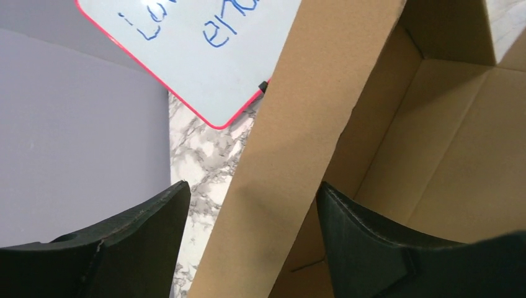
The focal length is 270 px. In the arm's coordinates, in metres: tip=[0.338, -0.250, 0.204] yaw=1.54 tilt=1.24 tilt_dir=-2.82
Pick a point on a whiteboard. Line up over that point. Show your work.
Whiteboard: at (205, 43)
Where the gripper would land: (255, 186)
Offset right in the image: about -0.190 m
Offset up in the image: about 0.222 m
Image right, in the arm's axes = (cos(yaw), sin(yaw)) = (cos(1.54), sin(1.54)) = (0.031, 1.000)
Image up, in the arm's axes = (-sin(yaw), cos(yaw)) = (-1.000, 0.031)
Move = offset right * image right + offset up * image up = -0.190 * (0.031, 1.000) + 0.222 * (-1.000, 0.031) = (-0.228, -0.183) m
New position = tip + move = (0.338, -0.250) + (-0.228, -0.183) = (0.110, -0.433) m
Length of the move = sqrt((-0.228)^2 + (-0.183)^2) = 0.292 m
Lined up before the move (within 0.02 m)? 0.292 >= 0.02, so no
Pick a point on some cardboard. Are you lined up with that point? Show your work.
Cardboard: at (422, 156)
Where the gripper would land: (255, 186)
Offset right in the image: about 0.041 m
Offset up in the image: about 0.037 m
Image right, in the arm's axes = (cos(yaw), sin(yaw)) = (cos(1.54), sin(1.54)) = (0.031, 1.000)
Image up, in the arm's axes = (-sin(yaw), cos(yaw)) = (-1.000, 0.031)
Move = offset right * image right + offset up * image up = 0.041 * (0.031, 1.000) + 0.037 * (-1.000, 0.031) = (-0.036, 0.042) m
New position = tip + move = (0.338, -0.250) + (-0.036, 0.042) = (0.302, -0.208) m
Length of the move = sqrt((-0.036)^2 + 0.042^2) = 0.055 m
Lined up (within 0.02 m)? 0.055 >= 0.02, so no
